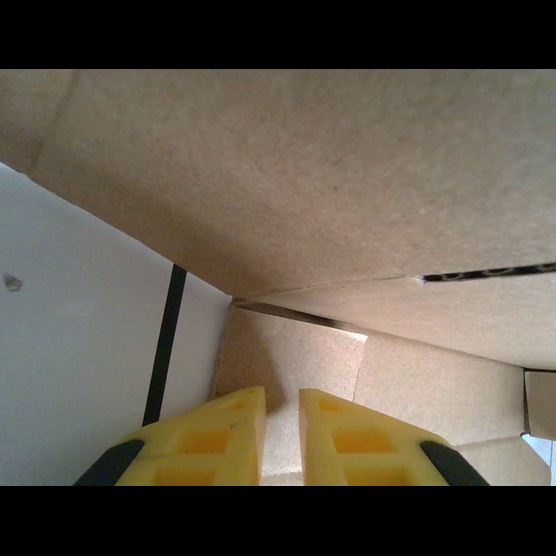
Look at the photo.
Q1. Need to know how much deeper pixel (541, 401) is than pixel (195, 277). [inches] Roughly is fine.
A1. 7

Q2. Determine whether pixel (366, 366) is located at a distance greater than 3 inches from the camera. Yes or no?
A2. yes

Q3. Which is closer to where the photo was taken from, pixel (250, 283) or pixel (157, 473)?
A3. pixel (157, 473)

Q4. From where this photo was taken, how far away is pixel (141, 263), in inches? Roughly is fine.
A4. 3

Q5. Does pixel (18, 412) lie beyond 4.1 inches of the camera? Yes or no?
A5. no

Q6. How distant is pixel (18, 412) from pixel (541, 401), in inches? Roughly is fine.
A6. 13

